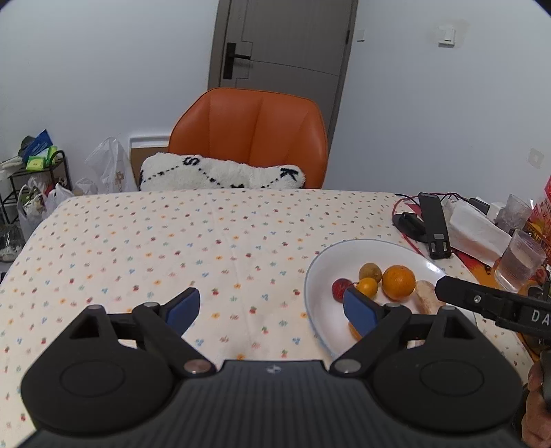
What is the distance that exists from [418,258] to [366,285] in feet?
0.313

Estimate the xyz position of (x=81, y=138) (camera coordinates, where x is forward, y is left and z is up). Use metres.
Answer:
(1.250, 1.258, 0.604)

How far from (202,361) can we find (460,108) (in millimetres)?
1130

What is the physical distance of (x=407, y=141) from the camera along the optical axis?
3.445 feet

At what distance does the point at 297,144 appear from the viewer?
27.32 inches

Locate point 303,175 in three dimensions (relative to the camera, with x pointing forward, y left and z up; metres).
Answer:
(0.671, -0.078, 0.148)

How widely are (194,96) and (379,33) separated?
3.849 feet

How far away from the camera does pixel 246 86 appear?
1391mm

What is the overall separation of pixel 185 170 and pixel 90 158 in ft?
3.093

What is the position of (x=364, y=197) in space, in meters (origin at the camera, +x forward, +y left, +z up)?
(0.510, -0.189, 0.069)

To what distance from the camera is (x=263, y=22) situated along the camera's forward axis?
1161 millimetres

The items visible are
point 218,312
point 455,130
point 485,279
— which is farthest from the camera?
point 455,130

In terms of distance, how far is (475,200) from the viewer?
1.762ft

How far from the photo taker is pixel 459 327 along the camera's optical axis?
75 mm

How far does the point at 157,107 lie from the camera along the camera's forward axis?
1.324 metres

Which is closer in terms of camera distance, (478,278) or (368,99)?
(478,278)

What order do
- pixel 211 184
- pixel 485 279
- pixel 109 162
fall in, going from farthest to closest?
pixel 109 162, pixel 211 184, pixel 485 279

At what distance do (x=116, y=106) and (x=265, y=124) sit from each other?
1159mm

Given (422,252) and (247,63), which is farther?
(247,63)

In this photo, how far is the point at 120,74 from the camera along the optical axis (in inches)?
44.09

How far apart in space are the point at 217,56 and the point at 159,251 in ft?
4.653

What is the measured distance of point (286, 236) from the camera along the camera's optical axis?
14.27 inches

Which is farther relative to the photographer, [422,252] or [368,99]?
[368,99]
